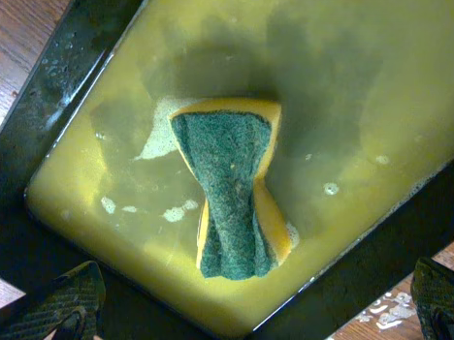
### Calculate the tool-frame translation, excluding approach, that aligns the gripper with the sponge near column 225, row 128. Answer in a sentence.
To center the sponge near column 225, row 128 on the tool axis, the gripper moves 1.4 centimeters to the left and 2.7 centimeters up.

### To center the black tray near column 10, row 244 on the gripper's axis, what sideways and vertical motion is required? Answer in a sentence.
To center the black tray near column 10, row 244 on the tool axis, the gripper moves 13.7 centimeters to the left and 4.3 centimeters down.

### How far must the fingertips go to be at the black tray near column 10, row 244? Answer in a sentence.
Right now, the black tray near column 10, row 244 is 15.8 centimeters from the gripper tips.

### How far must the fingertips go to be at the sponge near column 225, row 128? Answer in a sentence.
Right now, the sponge near column 225, row 128 is 6.6 centimeters from the gripper tips.

